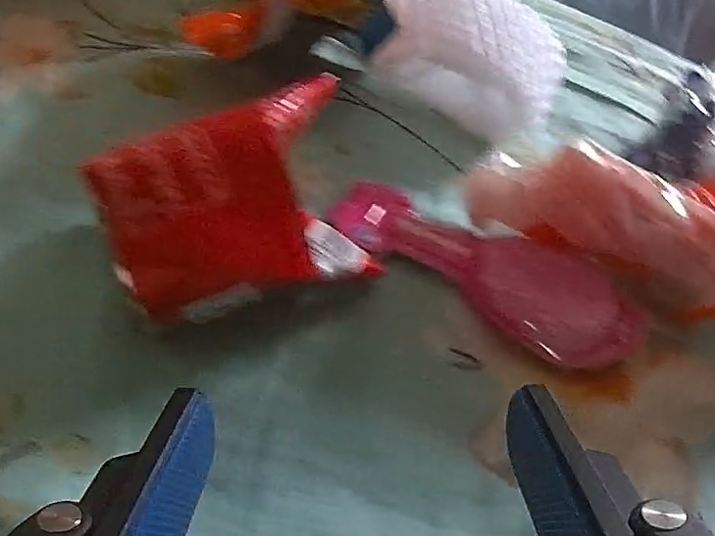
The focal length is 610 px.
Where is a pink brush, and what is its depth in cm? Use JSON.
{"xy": [544, 296], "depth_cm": 18.2}
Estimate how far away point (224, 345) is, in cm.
15.9
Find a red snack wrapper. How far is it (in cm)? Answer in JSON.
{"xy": [206, 224], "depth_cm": 13.1}
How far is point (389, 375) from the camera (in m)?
0.166
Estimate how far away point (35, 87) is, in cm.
20.8
